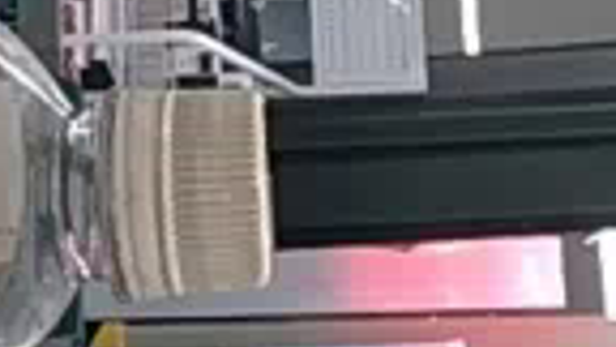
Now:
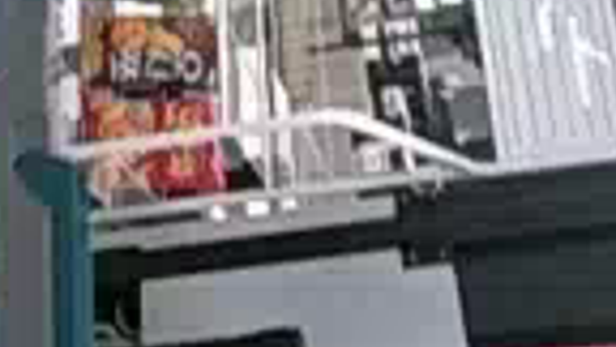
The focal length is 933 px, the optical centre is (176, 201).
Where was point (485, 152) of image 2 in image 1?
[303, 75]
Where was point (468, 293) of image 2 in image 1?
[280, 193]
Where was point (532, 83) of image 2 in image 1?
[348, 18]
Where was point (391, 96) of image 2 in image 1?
[206, 1]
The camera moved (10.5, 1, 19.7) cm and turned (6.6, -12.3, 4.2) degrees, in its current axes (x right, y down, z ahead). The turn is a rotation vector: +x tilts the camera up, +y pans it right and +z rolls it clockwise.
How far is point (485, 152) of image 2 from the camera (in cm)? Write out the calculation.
Same point in image 1: (303, 75)
Lens distortion: small
With the camera's turn undone = (303, 75) rotated by (-6.6, 12.3, -4.2) degrees = (508, 163)
Parallax in x = 508 - 485 = 23 px
Pixels from centre = 508 - 176 = 332 px
Depth = (focal length · move right - pixels from centre · move ahead) / parallax = (933 · 10.5 - 332 · 19.7) / 23 = (9796.5 - 6540.4) / 23 = 3256.1 / 23 = 141.6 cm
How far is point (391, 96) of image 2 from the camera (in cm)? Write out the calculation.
Same point in image 1: (206, 1)
Lens distortion: small
With the camera's turn undone = (206, 1) rotated by (-6.6, 12.3, -4.2) degrees = (397, 98)
Parallax in x = 397 - 391 = 6 px, too small to triangulate
Depth ≈ 951.3 cm
